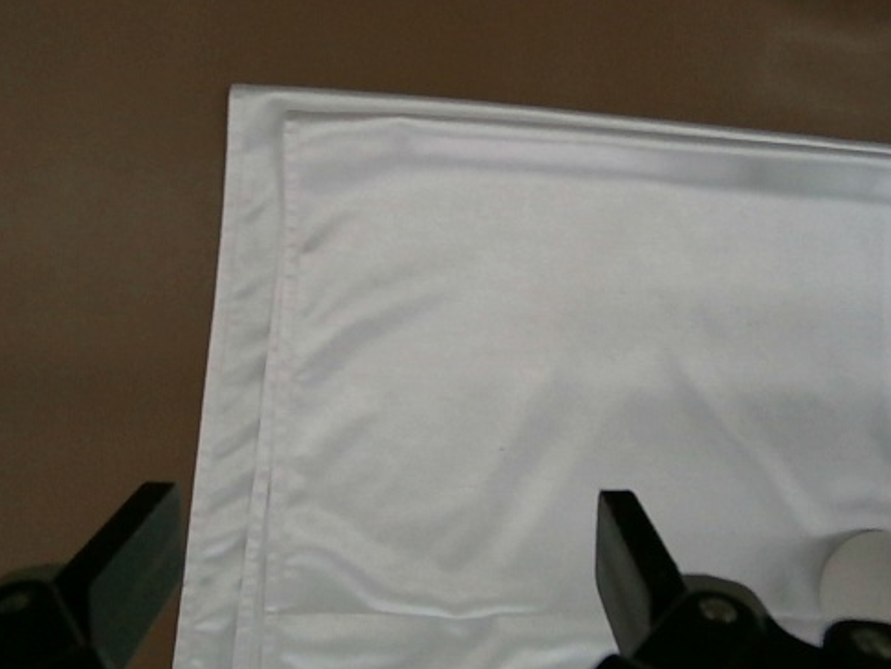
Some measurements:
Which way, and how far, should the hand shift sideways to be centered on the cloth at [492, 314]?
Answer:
right: 2.0 in
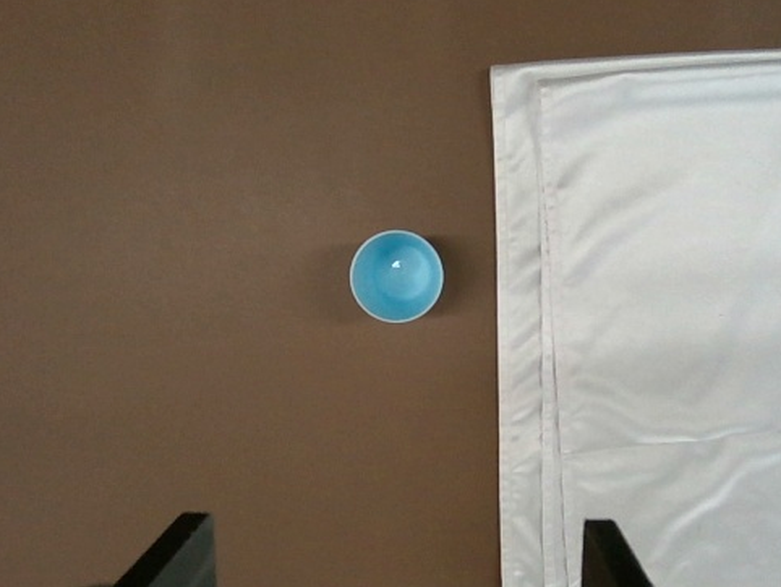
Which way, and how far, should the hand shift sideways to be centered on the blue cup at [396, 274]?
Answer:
left: 1.2 in
